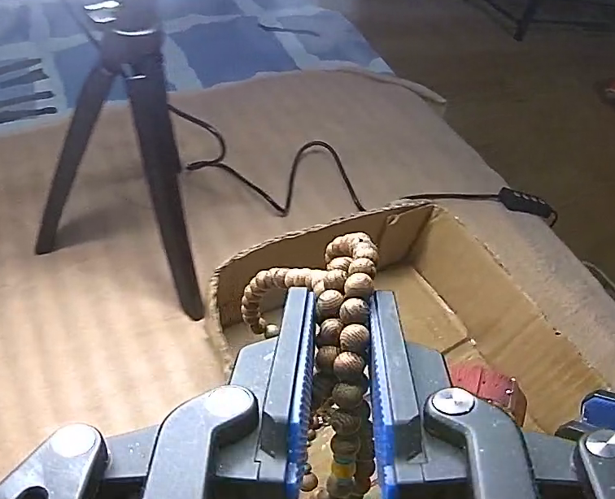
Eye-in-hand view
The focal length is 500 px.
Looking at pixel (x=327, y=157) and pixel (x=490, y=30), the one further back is pixel (x=490, y=30).
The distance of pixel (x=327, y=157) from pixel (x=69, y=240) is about 23 cm.
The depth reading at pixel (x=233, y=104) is 45 cm.
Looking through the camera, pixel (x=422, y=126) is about 50 cm away.
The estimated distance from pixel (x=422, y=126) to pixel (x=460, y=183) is 8 cm.
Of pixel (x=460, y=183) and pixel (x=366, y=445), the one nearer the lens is pixel (x=366, y=445).
